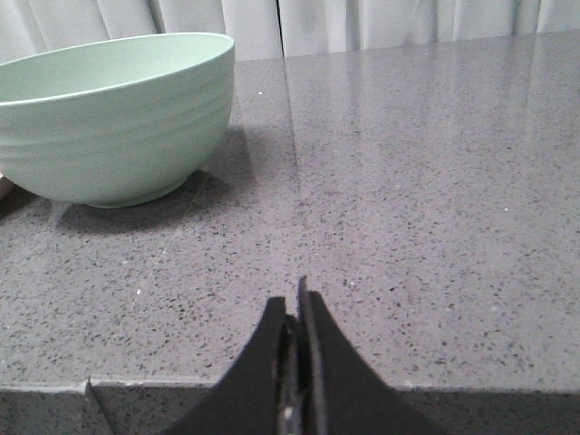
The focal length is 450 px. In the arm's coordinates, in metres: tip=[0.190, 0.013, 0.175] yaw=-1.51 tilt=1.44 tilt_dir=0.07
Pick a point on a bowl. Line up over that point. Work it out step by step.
Bowl: at (112, 119)
Spot straight below the gripper: below the picture
Error right in the picture ≈ -0.100 m
Error up in the picture ≈ 0.158 m
Picture right, in the arm's axes = (cos(yaw), sin(yaw)) = (cos(-1.51), sin(-1.51)) = (0.061, -0.998)
Picture up, in the arm's axes = (-sin(yaw), cos(yaw)) = (0.998, 0.061)
Move = error right * picture right + error up * picture up = -0.100 * (0.061, -0.998) + 0.158 * (0.998, 0.061) = (0.152, 0.109) m
New position = tip + move = (0.190, 0.013) + (0.152, 0.109) = (0.342, 0.122) m
Distance to move = sqrt(0.152^2 + 0.109^2) = 0.187 m
Lined up before the move (within 0.02 m)? 0.187 >= 0.02, so no
